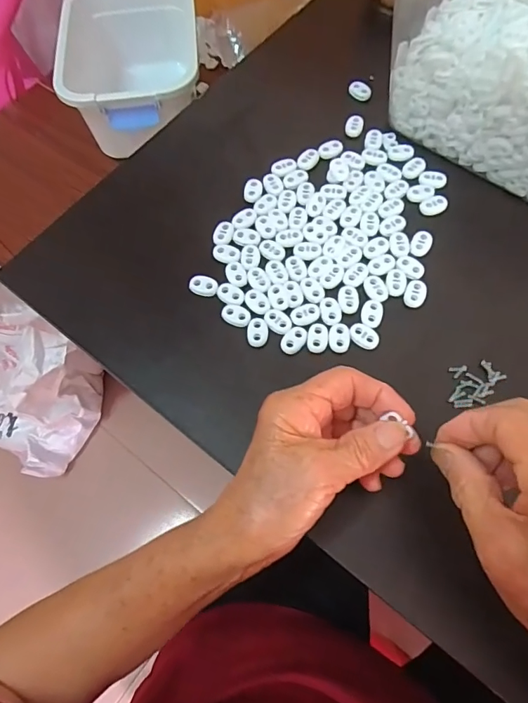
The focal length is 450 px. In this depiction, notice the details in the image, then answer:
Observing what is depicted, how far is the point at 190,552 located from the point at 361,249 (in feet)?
0.828

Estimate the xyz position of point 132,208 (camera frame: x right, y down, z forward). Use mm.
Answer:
(-122, -132, 415)

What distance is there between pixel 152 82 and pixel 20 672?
79.6 centimetres

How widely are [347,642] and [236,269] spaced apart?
347mm

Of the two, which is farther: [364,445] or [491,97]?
[491,97]

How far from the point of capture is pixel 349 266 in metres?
0.352

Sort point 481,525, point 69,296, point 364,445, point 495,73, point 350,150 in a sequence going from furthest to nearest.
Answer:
point 350,150
point 69,296
point 495,73
point 364,445
point 481,525

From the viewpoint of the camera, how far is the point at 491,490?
215mm

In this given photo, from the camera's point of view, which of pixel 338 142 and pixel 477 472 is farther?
pixel 338 142

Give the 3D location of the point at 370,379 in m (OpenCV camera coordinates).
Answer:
(0.059, 0.015, 0.249)

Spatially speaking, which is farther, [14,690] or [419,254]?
[419,254]

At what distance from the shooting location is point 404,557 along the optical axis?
294 mm

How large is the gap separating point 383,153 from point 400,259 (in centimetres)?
11.2

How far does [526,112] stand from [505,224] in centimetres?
8.3

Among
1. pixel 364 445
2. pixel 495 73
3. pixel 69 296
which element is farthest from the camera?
pixel 69 296

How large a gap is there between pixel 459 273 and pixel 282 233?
0.142 meters

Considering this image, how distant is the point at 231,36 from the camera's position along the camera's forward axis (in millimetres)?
542

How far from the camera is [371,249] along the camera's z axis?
14.06 inches

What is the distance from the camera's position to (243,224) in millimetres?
371

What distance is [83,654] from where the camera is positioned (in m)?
0.253

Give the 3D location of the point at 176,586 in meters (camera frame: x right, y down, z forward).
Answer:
(-0.046, 0.123, 0.235)

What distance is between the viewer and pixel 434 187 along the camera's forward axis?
37.7 cm

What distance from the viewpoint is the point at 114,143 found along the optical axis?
648 millimetres
